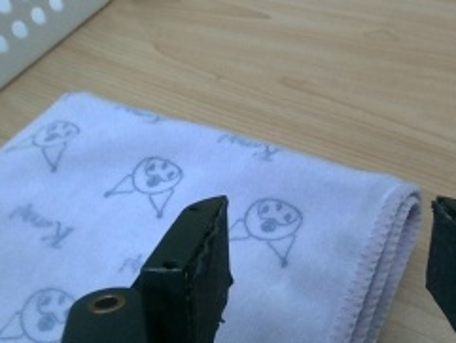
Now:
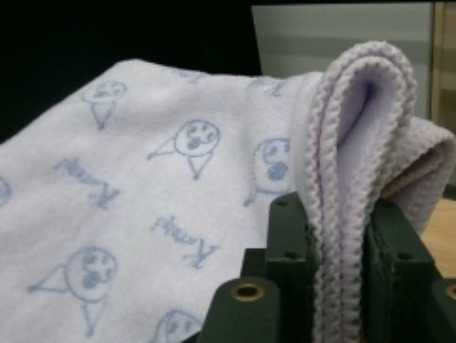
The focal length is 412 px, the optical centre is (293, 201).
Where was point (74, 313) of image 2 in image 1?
out of view
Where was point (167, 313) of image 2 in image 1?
out of view
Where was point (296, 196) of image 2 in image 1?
moved
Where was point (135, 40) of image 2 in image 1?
out of view
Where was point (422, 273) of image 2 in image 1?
on the gripper
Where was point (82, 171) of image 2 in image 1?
moved
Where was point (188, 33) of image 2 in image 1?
out of view
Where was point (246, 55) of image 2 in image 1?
out of view
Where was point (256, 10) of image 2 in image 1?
out of view
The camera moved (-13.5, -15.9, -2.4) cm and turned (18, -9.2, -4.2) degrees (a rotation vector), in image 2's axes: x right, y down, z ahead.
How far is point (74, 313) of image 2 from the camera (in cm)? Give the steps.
Same point in image 1: out of view, so can't triangulate
Depth by eye ≈ 11.1 cm
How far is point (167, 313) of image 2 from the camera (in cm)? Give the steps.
Same point in image 1: out of view, so can't triangulate
Depth by eye ≈ 9.8 cm
